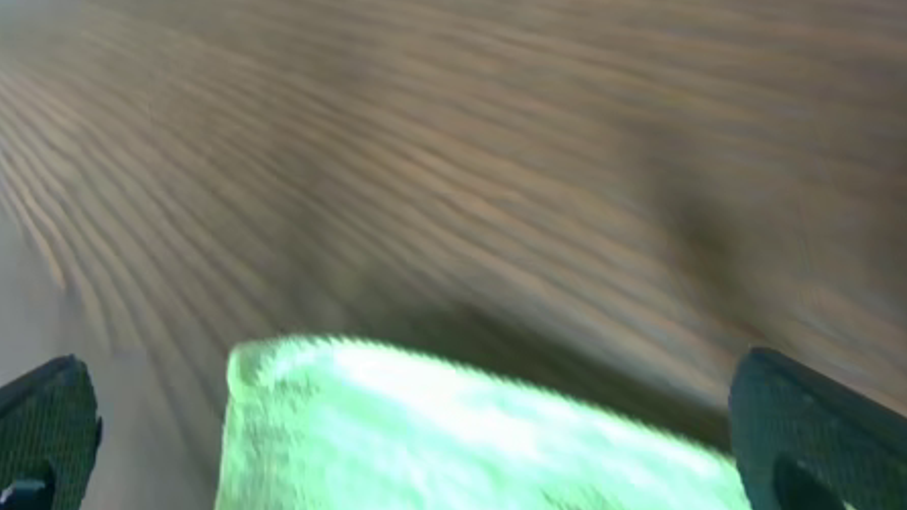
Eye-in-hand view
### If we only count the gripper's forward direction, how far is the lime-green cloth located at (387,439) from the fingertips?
approx. 5.1 cm

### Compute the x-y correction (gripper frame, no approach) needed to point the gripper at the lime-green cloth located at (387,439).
left by 0.4 cm, down by 6.2 cm

